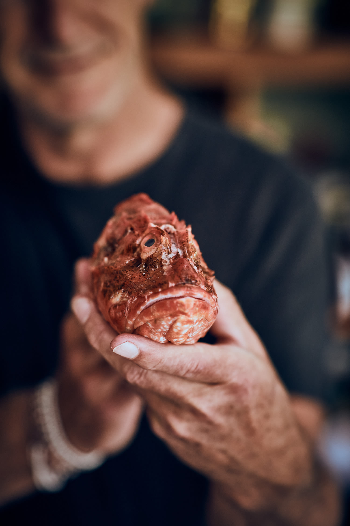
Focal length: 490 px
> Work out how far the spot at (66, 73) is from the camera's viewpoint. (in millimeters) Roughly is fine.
~412 mm
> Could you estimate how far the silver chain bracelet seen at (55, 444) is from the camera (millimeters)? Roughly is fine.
~297 mm
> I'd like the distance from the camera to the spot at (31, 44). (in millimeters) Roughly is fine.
~406 mm
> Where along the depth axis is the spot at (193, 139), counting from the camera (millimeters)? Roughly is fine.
~412 mm
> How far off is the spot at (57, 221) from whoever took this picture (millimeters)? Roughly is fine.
~384 mm
